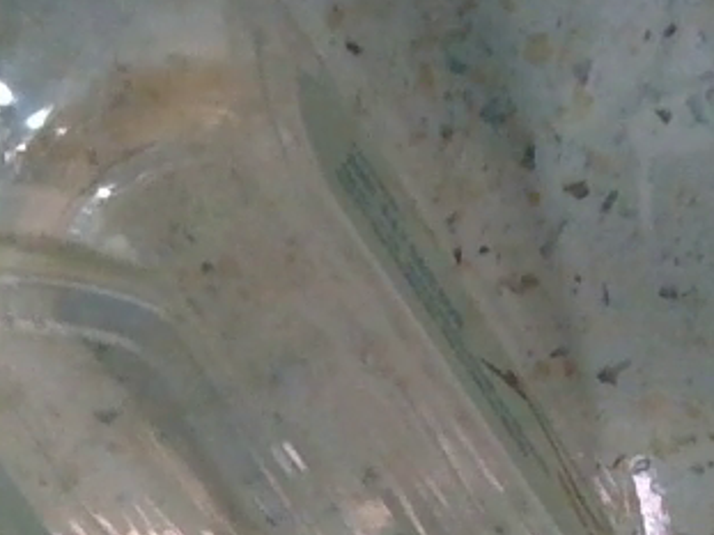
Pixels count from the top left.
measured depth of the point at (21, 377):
0.12 meters
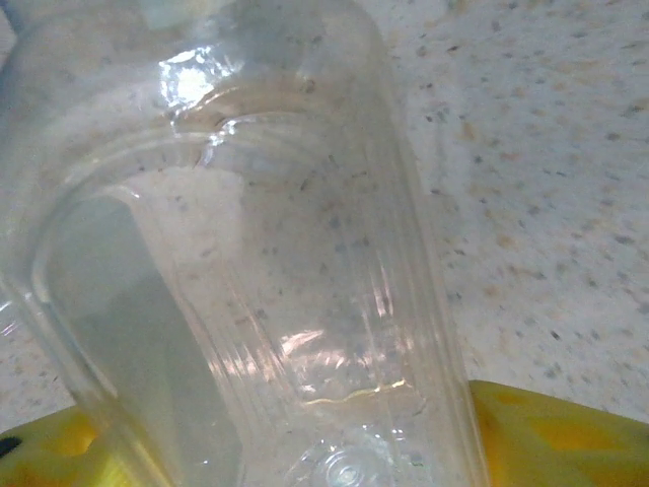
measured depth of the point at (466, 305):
0.13 meters
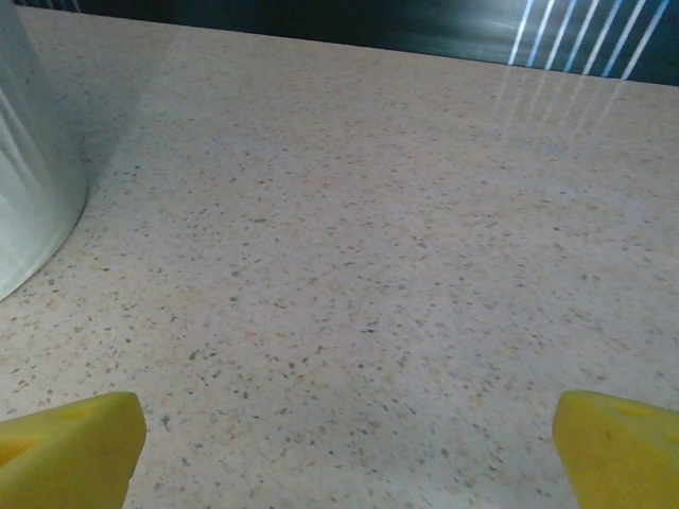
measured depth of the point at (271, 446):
0.17 meters
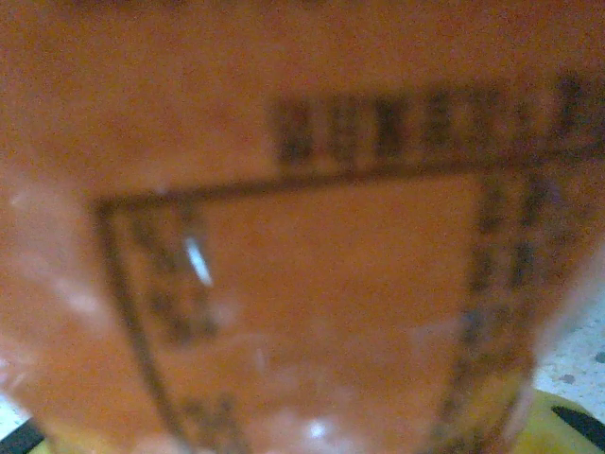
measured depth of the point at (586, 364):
0.09 meters
